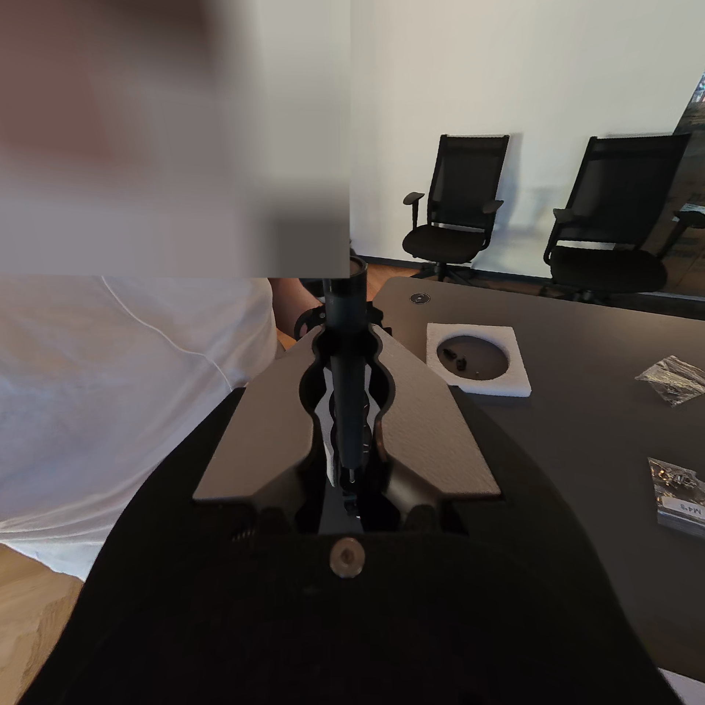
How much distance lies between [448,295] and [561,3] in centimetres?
208.1

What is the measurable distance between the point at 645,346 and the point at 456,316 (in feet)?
0.769

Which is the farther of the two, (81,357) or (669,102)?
(669,102)

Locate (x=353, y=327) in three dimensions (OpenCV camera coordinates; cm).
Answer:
(0.1, -1.0, 12.1)

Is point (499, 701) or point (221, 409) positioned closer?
point (499, 701)

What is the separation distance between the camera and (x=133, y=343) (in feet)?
0.757

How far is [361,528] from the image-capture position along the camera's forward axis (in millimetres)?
260

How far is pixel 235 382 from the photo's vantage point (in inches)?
12.41

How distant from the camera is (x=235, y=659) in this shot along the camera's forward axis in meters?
0.040

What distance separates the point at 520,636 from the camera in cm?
4.2

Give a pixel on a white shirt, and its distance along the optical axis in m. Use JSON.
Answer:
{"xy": [114, 381], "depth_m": 0.220}

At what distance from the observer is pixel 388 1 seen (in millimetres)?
1714

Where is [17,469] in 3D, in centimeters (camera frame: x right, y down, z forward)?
(-20.9, 7.3, 18.5)

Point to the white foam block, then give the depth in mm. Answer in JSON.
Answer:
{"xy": [507, 385], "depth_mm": 341}

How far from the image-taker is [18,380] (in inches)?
6.98

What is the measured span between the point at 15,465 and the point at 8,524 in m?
0.049

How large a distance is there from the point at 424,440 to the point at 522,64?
2449mm

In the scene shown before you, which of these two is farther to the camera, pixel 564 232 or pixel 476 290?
pixel 564 232

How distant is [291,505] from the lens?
2.78 inches

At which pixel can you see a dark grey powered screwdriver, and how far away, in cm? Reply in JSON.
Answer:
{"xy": [347, 400], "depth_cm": 14.8}
